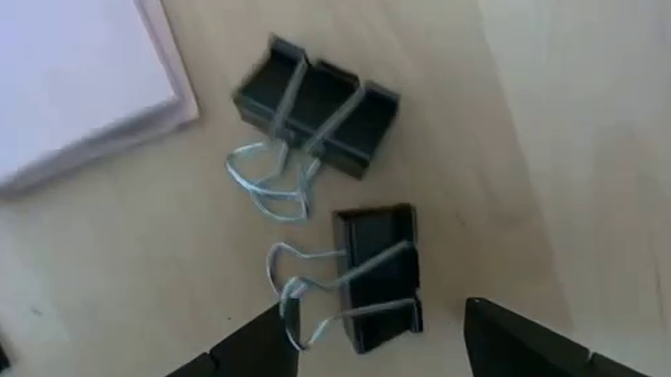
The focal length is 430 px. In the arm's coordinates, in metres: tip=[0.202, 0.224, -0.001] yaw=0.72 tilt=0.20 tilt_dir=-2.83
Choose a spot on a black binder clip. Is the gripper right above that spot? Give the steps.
Black binder clip: pixel (324, 113)
Going straight down, the gripper lands at: (380, 313)
Offset right in the picture ≈ -0.013 m
Offset up in the picture ≈ 0.049 m
Picture right, in the arm's axes = (cos(yaw), sin(yaw)) = (cos(0.72), sin(0.72)) = (0.752, 0.659)
Picture up, in the arm's axes = (-sin(yaw), cos(yaw)) = (-0.659, 0.752)
Move = offset right * picture right + offset up * picture up = -0.013 * (0.752, 0.659) + 0.049 * (-0.659, 0.752) = (-0.042, 0.028) m
Goal = tip + move = (0.202, 0.224) + (-0.042, 0.028) = (0.160, 0.252) m
Length of the move = sqrt((-0.042)^2 + 0.028^2) = 0.050 m
Lined up (within 0.02 m)? 0.050 >= 0.02, so no
